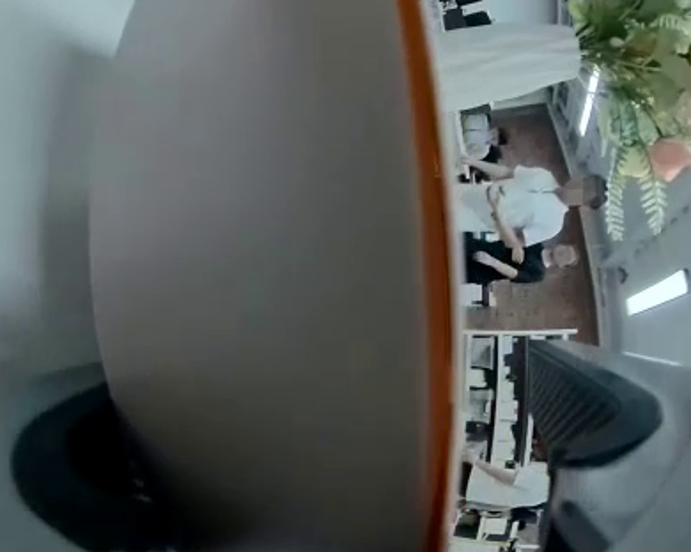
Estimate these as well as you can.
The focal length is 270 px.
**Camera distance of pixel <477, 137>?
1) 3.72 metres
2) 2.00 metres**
2

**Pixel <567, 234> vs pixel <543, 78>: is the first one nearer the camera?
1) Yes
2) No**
2

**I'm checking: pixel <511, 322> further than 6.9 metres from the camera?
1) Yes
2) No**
2

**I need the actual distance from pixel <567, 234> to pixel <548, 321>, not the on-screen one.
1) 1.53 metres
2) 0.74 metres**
1

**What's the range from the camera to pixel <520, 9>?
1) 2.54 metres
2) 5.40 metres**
1

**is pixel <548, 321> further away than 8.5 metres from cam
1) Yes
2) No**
2

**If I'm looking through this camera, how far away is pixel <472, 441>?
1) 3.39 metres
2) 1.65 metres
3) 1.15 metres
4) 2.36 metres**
1

